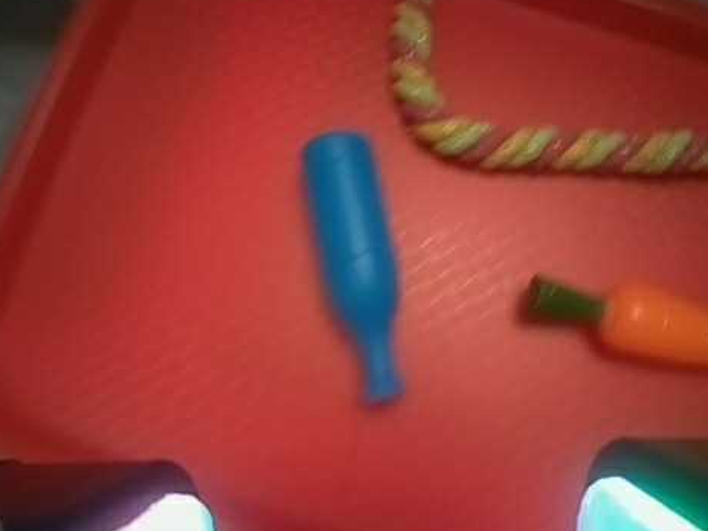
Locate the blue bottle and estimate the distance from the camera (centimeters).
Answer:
(350,244), 20.0 centimeters

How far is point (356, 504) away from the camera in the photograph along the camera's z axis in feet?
0.691

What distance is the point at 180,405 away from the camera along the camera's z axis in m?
0.226

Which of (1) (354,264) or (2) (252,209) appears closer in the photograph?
(1) (354,264)

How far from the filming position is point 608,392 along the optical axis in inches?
8.31

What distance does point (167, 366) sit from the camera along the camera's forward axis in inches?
9.04

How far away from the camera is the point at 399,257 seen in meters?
0.230

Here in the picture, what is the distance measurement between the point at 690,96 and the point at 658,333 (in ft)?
0.406

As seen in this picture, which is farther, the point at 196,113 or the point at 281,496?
the point at 196,113

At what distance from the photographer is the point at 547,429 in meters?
0.210

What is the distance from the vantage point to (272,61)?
0.256 meters

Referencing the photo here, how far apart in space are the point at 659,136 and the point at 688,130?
1.19 inches

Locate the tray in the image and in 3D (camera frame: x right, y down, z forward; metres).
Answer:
(148, 235), at (-0.097, -0.014, 0.243)

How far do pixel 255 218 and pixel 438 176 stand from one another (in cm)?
8.8

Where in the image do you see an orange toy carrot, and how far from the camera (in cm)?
[682, 327], 19.9 cm

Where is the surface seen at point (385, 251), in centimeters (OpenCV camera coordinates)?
(1.2, -0.6, 20.2)

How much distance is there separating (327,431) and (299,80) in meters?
0.168

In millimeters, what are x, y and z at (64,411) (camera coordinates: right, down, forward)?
(-135, 67, 229)

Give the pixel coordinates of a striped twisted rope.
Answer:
[528,145]

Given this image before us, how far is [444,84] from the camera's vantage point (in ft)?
0.807
